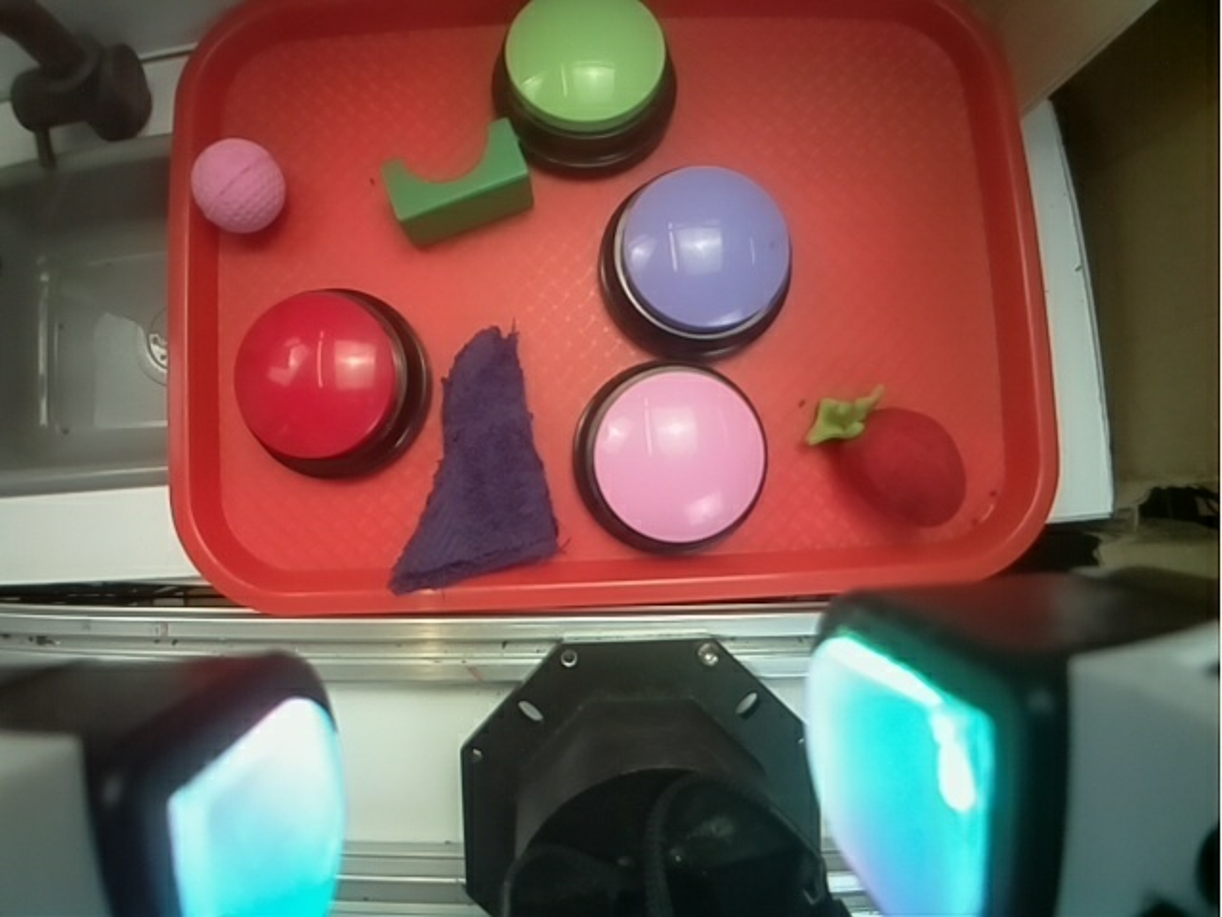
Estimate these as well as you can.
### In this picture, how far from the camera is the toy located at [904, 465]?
I'd estimate 25.9 cm.

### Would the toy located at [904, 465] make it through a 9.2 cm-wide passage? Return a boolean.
true

